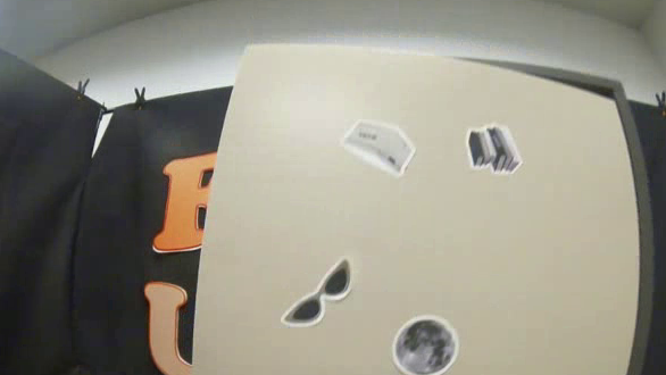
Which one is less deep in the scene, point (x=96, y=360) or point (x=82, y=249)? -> point (x=96, y=360)
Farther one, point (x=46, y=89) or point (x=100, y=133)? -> point (x=100, y=133)
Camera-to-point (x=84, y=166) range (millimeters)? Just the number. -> 1042
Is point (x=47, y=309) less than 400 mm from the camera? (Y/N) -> N
